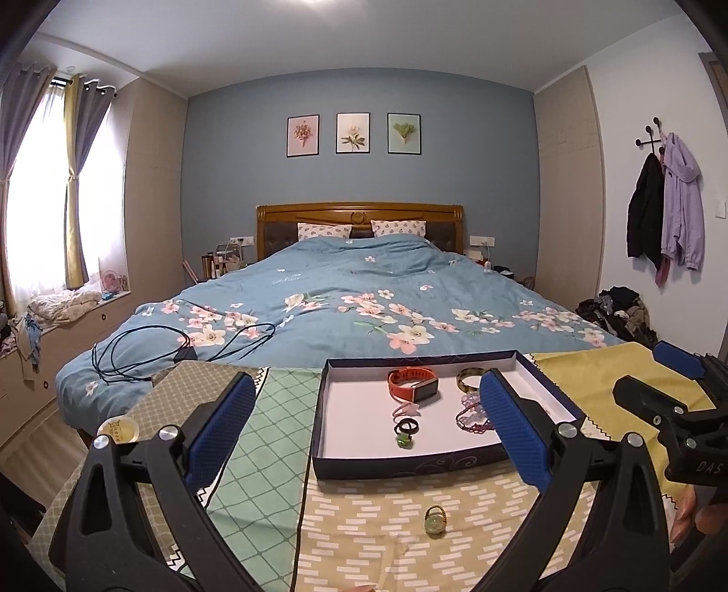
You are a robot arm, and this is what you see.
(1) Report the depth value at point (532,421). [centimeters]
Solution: 6.9 cm
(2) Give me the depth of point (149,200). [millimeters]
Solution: 1829 mm
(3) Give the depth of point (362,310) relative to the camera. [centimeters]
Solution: 79.0 cm
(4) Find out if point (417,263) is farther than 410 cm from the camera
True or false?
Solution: False
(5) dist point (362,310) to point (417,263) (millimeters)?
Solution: 1072 mm
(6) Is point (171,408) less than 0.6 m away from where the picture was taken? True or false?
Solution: True
